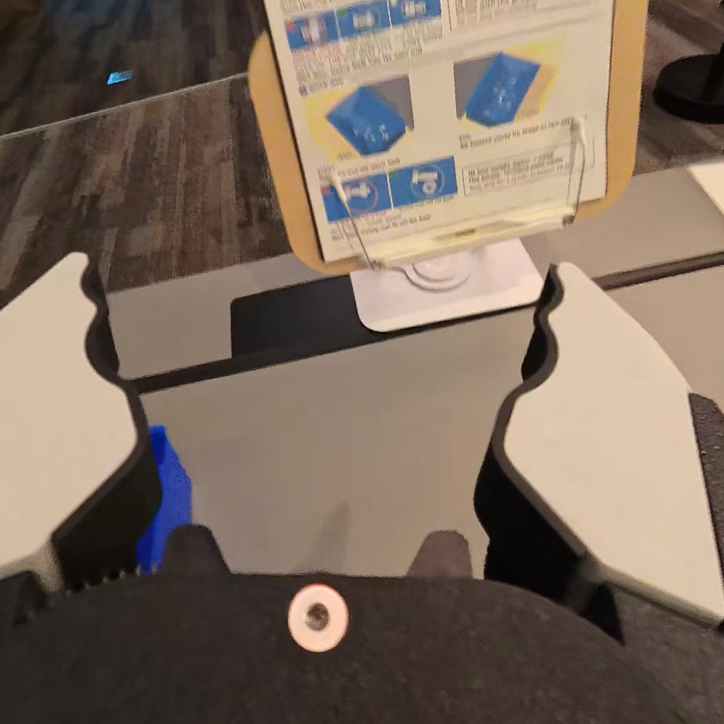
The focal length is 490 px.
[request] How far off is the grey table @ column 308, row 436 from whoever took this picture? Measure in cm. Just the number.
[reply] 53.6
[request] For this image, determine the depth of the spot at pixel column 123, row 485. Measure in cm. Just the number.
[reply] 6.9
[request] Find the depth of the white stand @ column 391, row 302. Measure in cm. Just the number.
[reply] 61.0
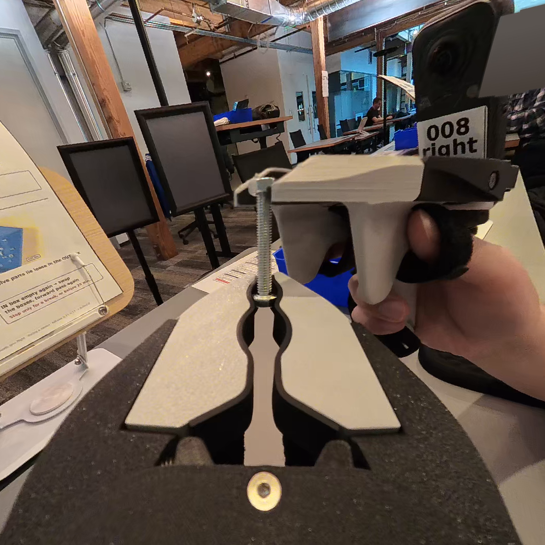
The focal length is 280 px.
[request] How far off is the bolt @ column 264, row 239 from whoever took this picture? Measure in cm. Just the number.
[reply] 10.4
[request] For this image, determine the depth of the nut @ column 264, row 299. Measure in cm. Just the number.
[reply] 11.1
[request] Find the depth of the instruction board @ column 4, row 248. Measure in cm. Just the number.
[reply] 35.6
